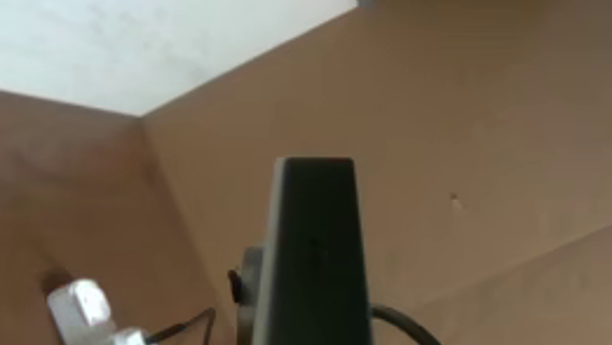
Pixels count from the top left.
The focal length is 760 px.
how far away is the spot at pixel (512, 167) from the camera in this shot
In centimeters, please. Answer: 100.8 centimetres.
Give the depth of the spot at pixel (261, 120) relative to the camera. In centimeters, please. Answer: 108.2 centimetres.
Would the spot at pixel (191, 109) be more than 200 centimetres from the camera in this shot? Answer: No.
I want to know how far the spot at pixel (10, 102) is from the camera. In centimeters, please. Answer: 77.8 centimetres.
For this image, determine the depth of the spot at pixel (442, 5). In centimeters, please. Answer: 103.0 centimetres.
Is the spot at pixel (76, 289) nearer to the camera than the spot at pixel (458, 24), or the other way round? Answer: The spot at pixel (76, 289).
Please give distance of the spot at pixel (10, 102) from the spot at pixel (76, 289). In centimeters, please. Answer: 22.7 centimetres.
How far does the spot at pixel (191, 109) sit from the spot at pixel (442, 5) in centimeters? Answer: 38.1 centimetres.
